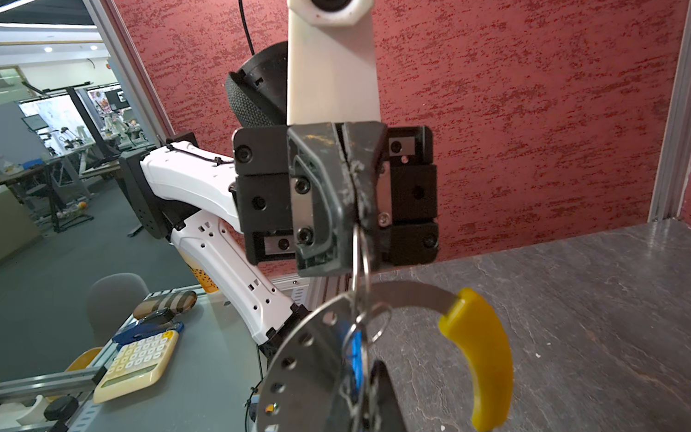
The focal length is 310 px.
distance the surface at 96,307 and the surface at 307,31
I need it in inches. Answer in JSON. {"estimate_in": 49.3}
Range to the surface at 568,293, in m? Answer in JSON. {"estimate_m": 0.547}
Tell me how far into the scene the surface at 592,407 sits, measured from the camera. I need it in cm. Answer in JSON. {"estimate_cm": 39.7}
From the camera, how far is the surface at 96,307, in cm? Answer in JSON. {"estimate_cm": 104.5}
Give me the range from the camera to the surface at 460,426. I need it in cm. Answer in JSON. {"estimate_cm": 42.2}
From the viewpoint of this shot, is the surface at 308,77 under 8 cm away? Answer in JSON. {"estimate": false}
